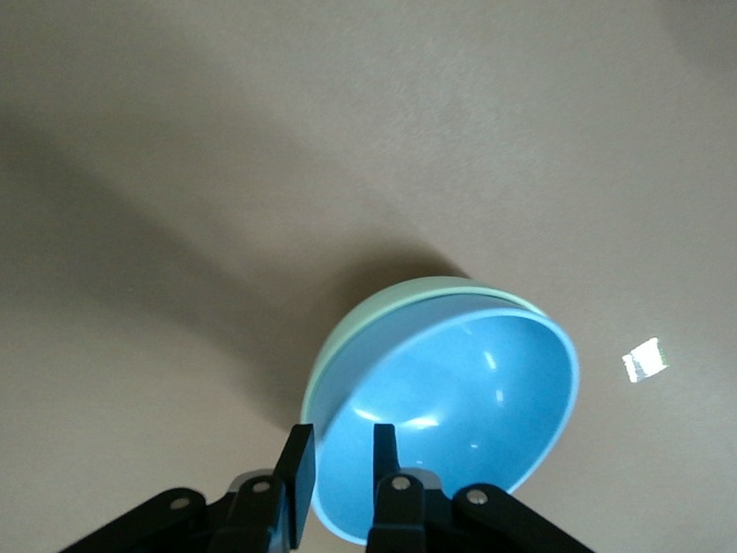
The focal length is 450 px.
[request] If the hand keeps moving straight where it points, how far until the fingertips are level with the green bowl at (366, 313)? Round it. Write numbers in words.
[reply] three centimetres
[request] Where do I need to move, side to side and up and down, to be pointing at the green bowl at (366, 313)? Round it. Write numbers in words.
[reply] one centimetre to the right; five centimetres up
